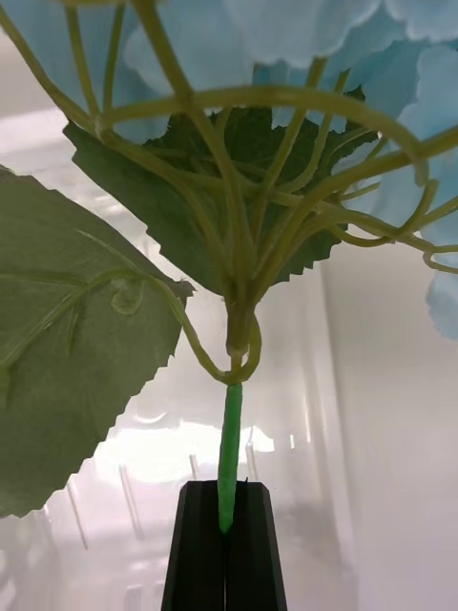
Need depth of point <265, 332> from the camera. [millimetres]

around 296 millimetres

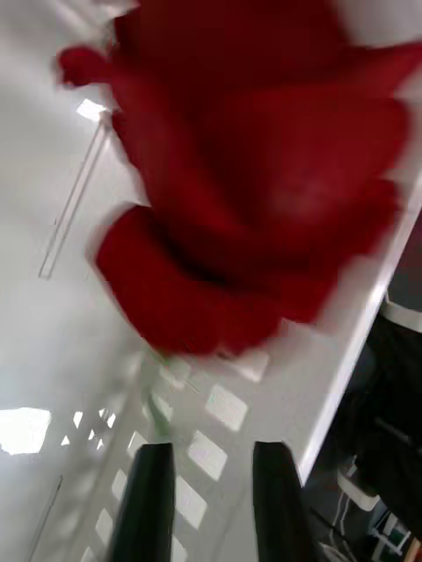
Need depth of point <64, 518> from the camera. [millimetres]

around 199 millimetres

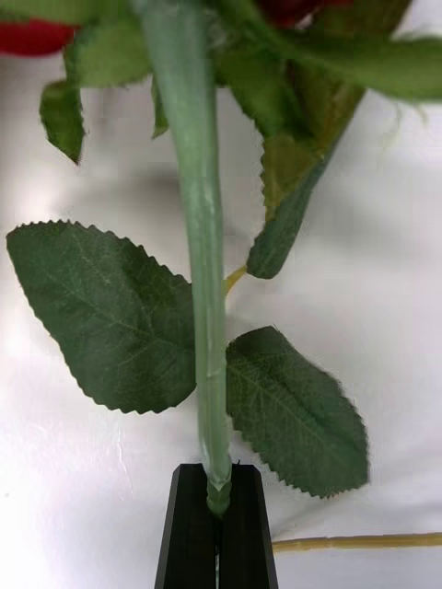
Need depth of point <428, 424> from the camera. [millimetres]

around 98 millimetres

